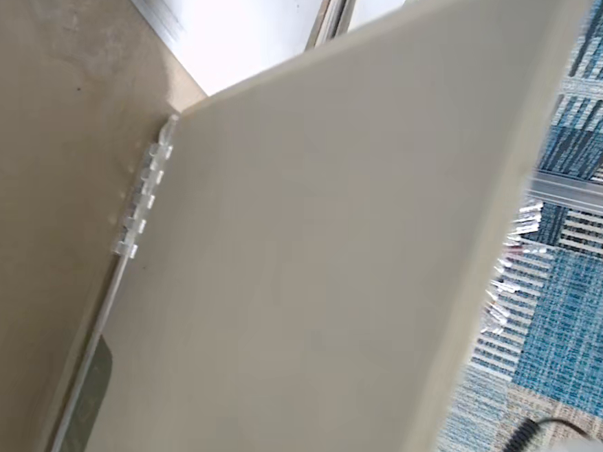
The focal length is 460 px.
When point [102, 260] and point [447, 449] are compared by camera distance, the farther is point [447, 449].
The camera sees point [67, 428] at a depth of 16.1 cm.
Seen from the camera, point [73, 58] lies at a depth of 13.5 cm.
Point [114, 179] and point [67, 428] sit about 9.2 cm from each other.
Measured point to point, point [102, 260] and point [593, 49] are 59.4 cm apart.
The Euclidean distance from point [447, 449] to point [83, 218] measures 78.1 cm.
